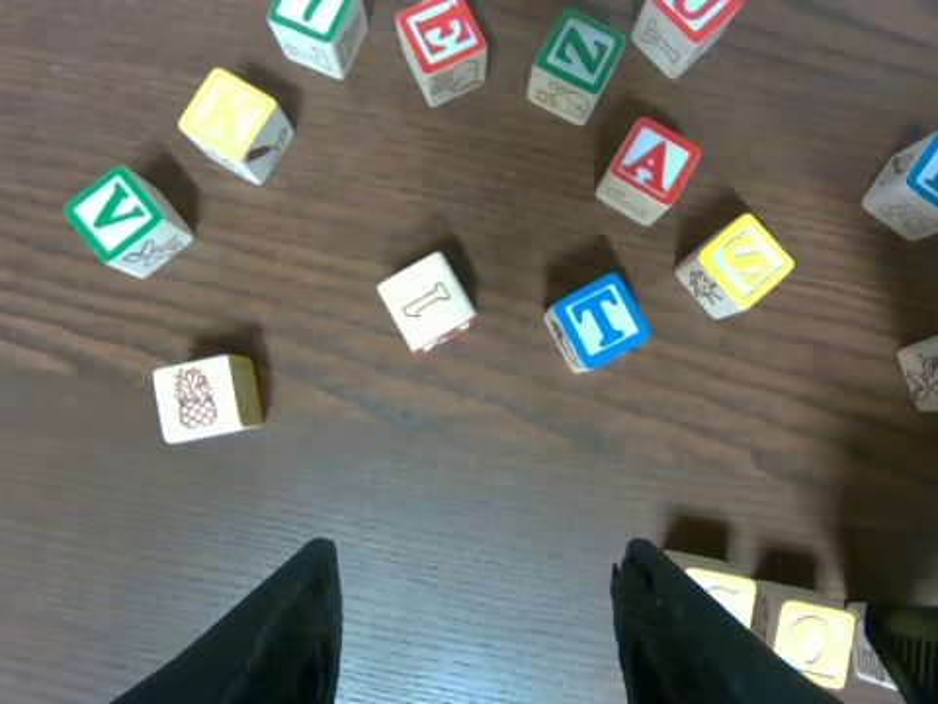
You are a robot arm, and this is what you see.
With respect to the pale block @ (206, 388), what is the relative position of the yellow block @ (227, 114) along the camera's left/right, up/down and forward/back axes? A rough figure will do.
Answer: Right: 0 cm, up: 11 cm, forward: 1 cm
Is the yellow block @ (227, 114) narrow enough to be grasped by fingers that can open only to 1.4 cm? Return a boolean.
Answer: False
